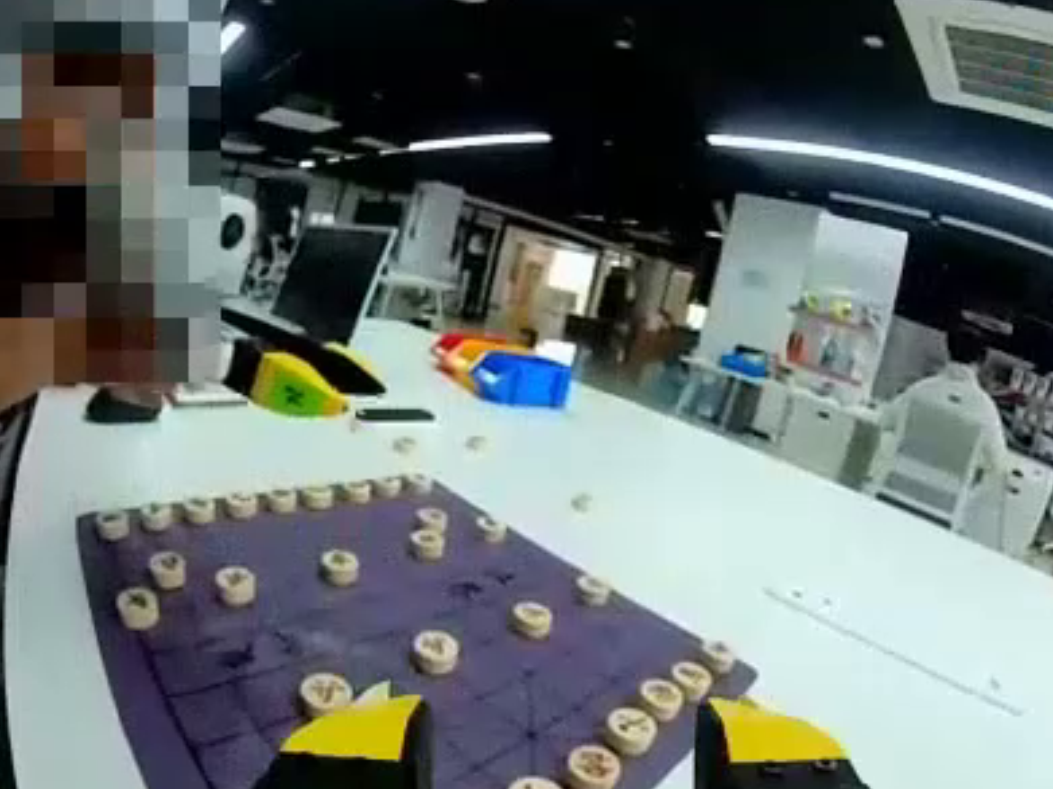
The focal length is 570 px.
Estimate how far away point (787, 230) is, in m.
4.900
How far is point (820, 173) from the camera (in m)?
4.211
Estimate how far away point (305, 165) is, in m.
4.968
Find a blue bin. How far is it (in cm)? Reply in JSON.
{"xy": [510, 381], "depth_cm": 101.5}
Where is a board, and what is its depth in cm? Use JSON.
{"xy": [206, 685], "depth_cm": 23.5}
